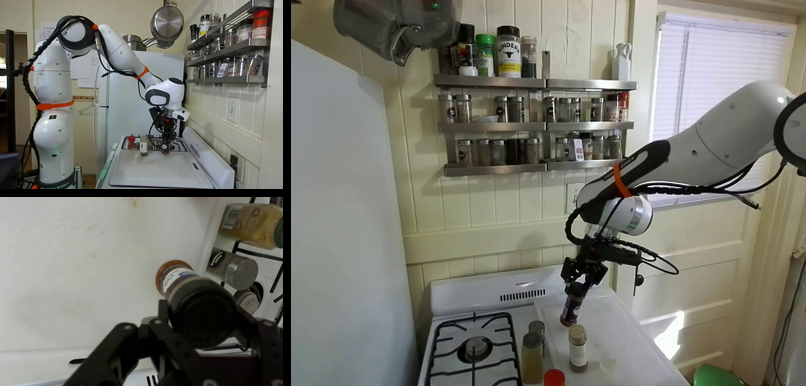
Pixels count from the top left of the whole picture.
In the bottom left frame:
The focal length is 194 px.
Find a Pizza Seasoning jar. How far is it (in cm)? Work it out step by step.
Location: (232, 268)
Edges: (208, 263), (255, 278)
Size in pixels = sqrt((255 - 208)**2 + (278 - 263)**2) = 49 px
True size ~ 6.9 cm
Depth = focal length * true size / size in pixels = 194 * 6.9 / 49 = 27.3 cm
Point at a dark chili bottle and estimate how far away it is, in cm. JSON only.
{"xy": [175, 279], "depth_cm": 17.5}
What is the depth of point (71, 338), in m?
0.253
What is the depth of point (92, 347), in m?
0.271
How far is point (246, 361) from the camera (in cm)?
9.2
